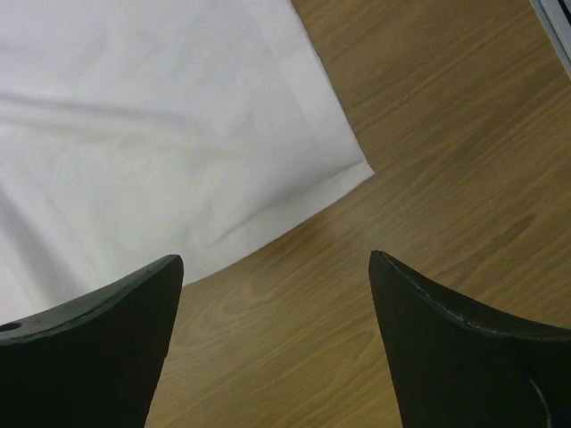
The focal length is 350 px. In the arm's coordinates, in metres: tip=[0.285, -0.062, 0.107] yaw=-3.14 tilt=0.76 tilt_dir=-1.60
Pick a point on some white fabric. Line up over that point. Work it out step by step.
White fabric: pixel (179, 127)
Going straight down, the gripper lands at: (276, 230)
Error right in the image ≈ -0.058 m
Error up in the image ≈ 0.067 m
Image right, in the arm's axes = (cos(yaw), sin(yaw)) = (cos(-3.14), sin(-3.14)) = (-1.000, -0.002)
Image up, in the arm's axes = (-sin(yaw), cos(yaw)) = (0.002, -1.000)
Move = error right · image right + error up · image up = -0.058 · (-1.000, -0.002) + 0.067 · (0.002, -1.000) = (0.058, -0.067) m
New position = tip + move = (0.285, -0.062) + (0.058, -0.067) = (0.343, -0.129) m
Length of the move = √(0.058² + (-0.067)²) = 0.089 m
Already lined up (within 0.02 m)? 0.089 ≥ 0.02, so no
